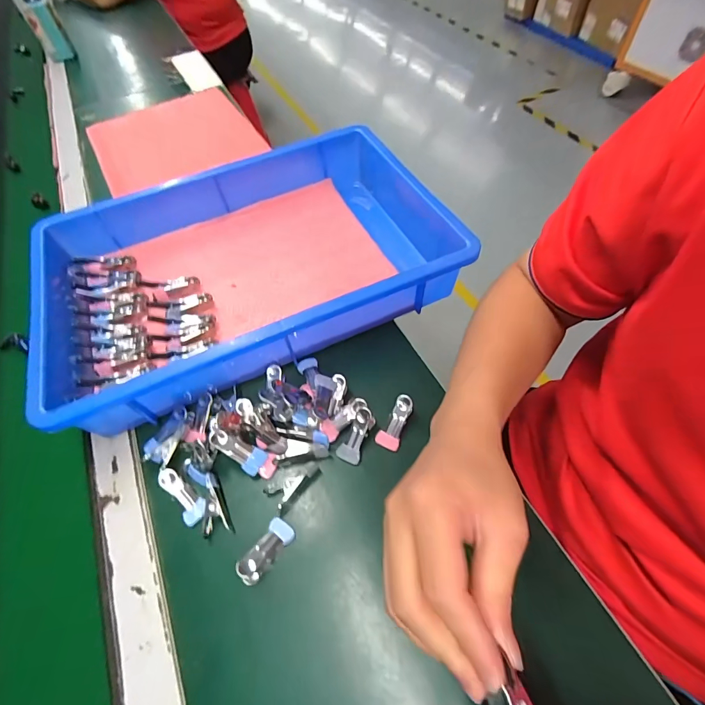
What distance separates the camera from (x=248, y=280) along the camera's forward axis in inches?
18.29

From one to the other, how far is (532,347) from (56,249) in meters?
0.540

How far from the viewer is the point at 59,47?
0.861m

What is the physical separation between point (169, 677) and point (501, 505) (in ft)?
0.888

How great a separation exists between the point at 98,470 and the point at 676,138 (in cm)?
49.9

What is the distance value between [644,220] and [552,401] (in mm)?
236

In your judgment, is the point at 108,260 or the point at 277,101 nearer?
the point at 108,260

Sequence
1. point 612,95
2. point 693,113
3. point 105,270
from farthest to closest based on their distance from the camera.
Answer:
1. point 612,95
2. point 105,270
3. point 693,113

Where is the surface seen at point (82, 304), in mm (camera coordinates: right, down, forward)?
(-308, -54, 428)

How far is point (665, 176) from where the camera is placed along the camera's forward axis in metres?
0.206

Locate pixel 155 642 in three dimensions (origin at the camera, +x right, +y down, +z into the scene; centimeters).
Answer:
(-14.9, 21.9, 28.3)

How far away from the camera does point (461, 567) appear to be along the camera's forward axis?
0.587ft

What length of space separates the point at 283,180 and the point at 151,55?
696 millimetres

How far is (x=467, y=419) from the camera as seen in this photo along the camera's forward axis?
0.250 meters

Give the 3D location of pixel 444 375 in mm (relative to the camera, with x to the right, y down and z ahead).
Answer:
(230, 57, 937)

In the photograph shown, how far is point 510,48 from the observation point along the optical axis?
199.9 cm

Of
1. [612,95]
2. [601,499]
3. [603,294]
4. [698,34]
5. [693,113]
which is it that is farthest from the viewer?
[612,95]

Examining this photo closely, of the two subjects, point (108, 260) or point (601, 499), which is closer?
point (601, 499)

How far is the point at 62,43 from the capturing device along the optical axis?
0.859 m

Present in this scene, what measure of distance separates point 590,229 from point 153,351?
0.408 metres

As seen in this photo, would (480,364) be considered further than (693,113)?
Yes

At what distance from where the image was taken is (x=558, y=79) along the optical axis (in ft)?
6.165

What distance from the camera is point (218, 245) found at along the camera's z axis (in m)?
0.491
